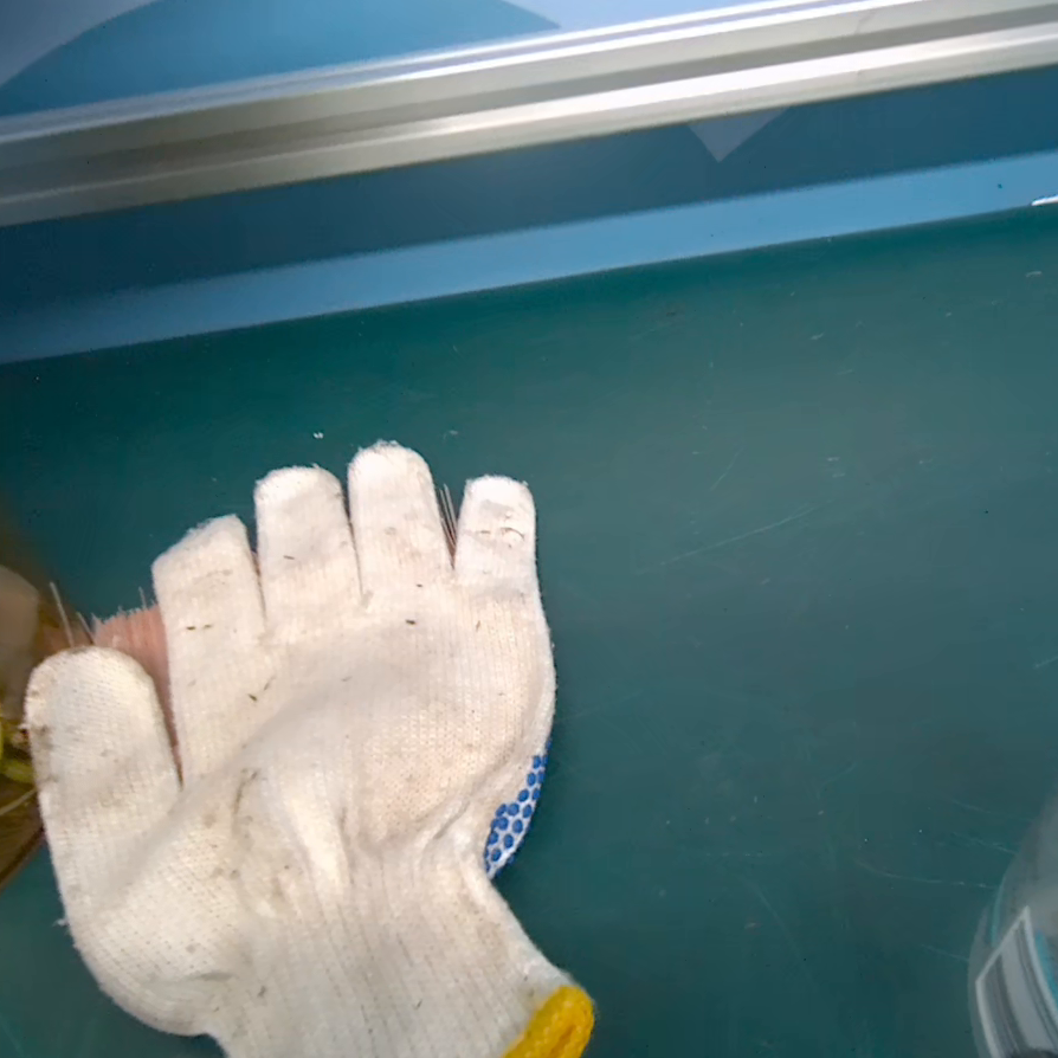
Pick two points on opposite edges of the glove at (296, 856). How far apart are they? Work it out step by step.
Real size ~ 10.4 cm
Edges: (59, 886), (526, 829)
Size in pixels = sqrt((526 - 59)**2 + (886 - 829)**2) = 470 px
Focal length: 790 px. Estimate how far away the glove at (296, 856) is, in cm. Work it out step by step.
Distance from the camera = focal length * real size / size in pixels = 790 * 10.4 / 470 = 17.5 cm
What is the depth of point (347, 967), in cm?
15.9
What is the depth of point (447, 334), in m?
0.347
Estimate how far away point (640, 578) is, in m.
0.242
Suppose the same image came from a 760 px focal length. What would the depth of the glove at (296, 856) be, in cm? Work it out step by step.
Distance from the camera = focal length * real size / size in pixels = 760 * 10.4 / 470 = 16.8 cm
